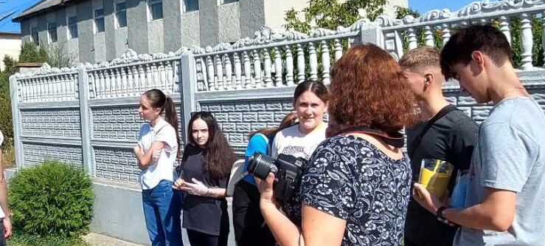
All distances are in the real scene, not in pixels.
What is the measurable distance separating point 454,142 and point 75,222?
5.18 m

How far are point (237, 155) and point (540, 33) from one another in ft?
7.16

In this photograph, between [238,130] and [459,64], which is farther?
[238,130]

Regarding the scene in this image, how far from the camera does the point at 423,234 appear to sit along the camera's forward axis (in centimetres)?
327

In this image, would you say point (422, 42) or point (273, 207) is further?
point (422, 42)

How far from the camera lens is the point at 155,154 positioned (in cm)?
462

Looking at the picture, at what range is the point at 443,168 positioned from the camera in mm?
2792

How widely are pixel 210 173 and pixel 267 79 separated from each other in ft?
5.26

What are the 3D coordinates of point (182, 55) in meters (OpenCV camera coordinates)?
(-0.96, -0.71, 6.28)

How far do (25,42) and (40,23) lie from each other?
1411 mm

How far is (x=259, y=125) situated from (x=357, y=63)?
12.2 ft

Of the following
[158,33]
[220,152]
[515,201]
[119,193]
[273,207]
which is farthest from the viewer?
[158,33]

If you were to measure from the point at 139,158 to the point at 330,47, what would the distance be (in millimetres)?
1791

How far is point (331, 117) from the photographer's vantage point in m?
2.07

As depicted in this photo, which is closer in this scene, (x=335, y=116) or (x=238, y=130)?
(x=335, y=116)

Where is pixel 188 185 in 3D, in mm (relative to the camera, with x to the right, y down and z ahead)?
(-598, 429, 4209)

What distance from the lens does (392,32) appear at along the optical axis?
4.80 m

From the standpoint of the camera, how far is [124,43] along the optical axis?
1013 inches

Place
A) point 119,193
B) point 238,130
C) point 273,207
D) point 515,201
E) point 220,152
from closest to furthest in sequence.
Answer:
point 273,207, point 515,201, point 220,152, point 238,130, point 119,193

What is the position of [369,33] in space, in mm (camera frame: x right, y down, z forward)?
(687, -674, 4793)

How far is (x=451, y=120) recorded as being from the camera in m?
3.23

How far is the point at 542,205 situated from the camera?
7.97 feet

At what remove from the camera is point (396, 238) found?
2123 mm
